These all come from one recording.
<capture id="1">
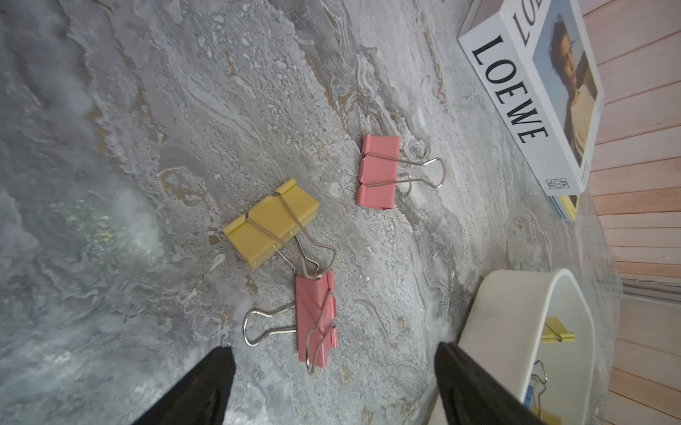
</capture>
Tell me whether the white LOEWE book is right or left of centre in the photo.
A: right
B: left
A
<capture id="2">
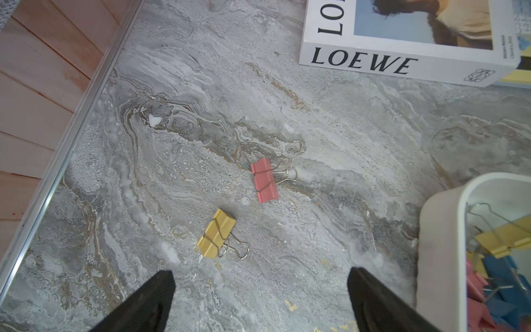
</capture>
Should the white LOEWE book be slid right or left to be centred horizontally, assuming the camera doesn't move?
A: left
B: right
A
